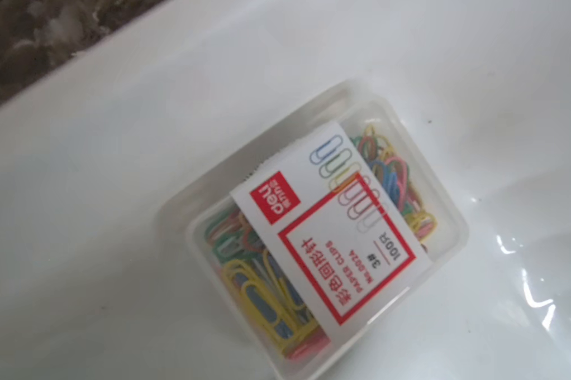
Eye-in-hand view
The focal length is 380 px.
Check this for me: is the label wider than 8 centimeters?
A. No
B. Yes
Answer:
A
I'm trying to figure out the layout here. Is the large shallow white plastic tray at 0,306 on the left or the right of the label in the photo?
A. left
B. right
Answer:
A
